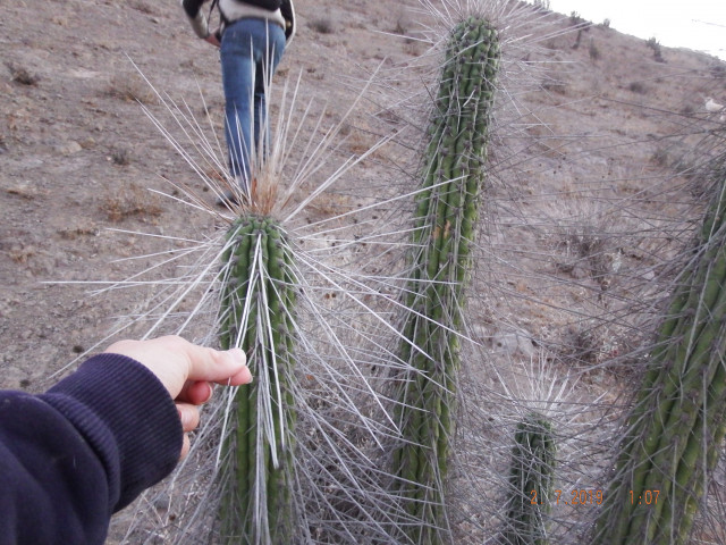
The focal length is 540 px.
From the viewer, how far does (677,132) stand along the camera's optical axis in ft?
4.82

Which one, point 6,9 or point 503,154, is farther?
point 6,9

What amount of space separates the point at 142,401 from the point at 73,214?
371 centimetres

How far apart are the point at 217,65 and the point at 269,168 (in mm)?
7914

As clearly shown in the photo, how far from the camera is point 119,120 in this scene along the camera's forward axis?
19.3 ft

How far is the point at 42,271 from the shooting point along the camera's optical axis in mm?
3621

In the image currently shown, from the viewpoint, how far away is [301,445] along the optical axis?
1509mm

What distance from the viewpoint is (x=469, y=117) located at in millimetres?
1688

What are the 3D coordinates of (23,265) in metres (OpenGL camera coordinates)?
(-2.29, 0.05, -3.62)

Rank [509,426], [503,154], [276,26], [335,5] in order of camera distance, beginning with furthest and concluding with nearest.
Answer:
[335,5] > [276,26] > [509,426] > [503,154]

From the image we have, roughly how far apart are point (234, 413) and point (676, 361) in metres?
1.11

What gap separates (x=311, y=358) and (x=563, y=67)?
44.1 ft

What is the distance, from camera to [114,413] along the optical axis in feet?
3.41

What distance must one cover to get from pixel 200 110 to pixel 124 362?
6.19m

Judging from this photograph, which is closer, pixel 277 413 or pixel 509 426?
pixel 277 413

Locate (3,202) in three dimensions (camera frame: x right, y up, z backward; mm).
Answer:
(-2794, 543, -4176)

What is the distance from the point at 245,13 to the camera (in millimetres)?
3477

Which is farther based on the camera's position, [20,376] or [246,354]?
[20,376]

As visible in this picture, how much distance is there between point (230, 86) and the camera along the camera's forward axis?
3.75 m

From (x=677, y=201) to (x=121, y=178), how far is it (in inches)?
179

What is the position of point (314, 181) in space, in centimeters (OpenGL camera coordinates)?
(-49, 93, -546)

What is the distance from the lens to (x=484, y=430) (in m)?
2.36

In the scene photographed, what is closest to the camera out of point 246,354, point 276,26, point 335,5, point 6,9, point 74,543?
point 74,543
